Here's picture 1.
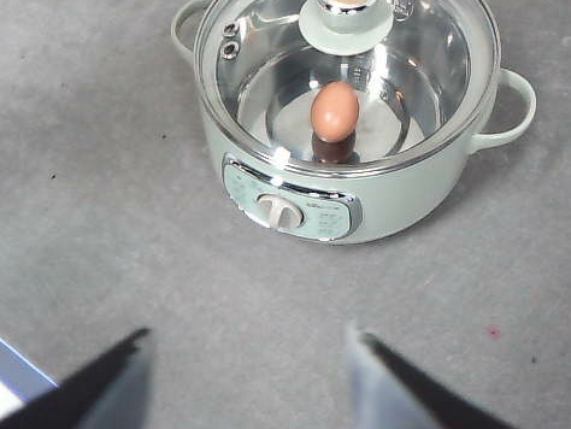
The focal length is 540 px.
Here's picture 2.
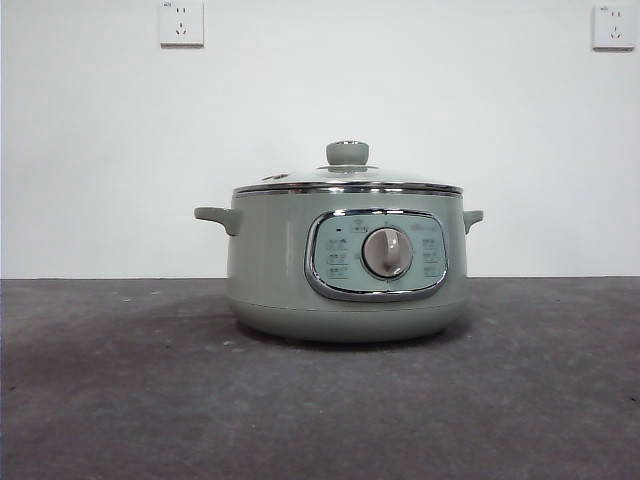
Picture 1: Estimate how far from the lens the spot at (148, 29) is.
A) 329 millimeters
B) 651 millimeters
B)
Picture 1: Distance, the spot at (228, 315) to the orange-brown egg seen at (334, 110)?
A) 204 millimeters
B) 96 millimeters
A)
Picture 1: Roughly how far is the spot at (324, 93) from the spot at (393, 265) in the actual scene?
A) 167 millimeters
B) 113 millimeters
A)
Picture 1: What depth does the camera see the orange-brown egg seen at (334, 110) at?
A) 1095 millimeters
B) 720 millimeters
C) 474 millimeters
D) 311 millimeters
C)
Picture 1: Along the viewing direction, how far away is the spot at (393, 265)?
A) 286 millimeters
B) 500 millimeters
B)
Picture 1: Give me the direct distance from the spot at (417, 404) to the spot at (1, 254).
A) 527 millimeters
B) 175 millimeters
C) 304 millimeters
A)
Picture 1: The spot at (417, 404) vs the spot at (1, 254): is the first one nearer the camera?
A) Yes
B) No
A)
